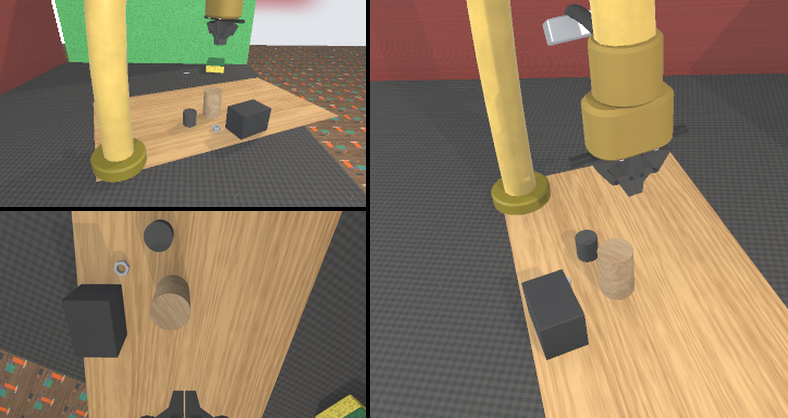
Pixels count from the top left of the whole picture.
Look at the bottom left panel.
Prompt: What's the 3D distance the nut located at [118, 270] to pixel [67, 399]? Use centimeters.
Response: 130.8 cm

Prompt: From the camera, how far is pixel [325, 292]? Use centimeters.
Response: 29.0 cm

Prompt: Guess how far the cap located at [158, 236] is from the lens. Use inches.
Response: 9.0 in

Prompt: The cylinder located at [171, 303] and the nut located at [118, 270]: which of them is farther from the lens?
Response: the nut

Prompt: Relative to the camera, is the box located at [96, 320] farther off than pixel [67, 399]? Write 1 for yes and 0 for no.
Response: 0

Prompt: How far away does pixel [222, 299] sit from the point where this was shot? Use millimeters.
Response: 293 mm

